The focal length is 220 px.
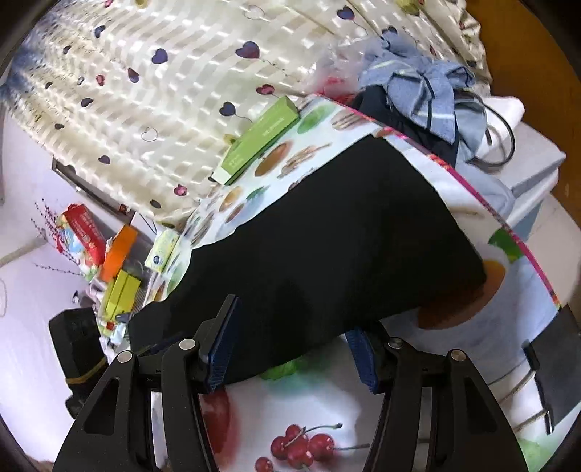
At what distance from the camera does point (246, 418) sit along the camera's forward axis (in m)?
0.127

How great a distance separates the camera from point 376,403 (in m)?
0.081

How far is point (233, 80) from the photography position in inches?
17.96

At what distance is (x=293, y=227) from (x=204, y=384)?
0.505 feet

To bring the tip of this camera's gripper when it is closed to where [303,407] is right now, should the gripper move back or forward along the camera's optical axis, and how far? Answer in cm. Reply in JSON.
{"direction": "back", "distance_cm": 2.3}

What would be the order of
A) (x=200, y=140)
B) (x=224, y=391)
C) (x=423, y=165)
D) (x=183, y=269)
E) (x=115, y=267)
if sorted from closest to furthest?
(x=423, y=165)
(x=224, y=391)
(x=183, y=269)
(x=200, y=140)
(x=115, y=267)

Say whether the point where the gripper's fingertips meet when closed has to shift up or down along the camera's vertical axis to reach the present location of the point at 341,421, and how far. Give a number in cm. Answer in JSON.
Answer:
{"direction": "down", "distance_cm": 5.6}

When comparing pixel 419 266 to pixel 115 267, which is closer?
pixel 419 266

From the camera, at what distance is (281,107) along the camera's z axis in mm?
395

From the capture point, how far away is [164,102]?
18.82 inches

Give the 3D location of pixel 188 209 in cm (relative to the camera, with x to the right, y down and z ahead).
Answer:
(-33.3, -11.5, 68.4)

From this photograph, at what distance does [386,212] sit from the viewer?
13.1 centimetres

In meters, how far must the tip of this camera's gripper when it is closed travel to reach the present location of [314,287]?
0.022

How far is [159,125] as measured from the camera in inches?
19.99

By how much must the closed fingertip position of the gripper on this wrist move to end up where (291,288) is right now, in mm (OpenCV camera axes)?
(1, -5, 29)

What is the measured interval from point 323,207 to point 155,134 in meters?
0.595

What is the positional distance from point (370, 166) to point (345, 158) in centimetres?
3.9

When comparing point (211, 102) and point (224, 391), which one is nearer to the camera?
point (224, 391)

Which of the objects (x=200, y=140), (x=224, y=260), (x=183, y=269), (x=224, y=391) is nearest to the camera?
(x=224, y=391)

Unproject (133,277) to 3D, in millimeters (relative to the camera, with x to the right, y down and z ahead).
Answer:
(-607, 131, 714)

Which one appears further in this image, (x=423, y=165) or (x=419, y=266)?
(x=423, y=165)

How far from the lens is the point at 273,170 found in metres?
0.336

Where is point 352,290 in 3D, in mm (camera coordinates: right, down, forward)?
(36, 26, 121)

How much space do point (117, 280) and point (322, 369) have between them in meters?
0.860

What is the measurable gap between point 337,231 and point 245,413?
0.504 ft

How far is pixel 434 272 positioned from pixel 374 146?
13.1 centimetres

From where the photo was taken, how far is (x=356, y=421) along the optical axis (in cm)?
8.2
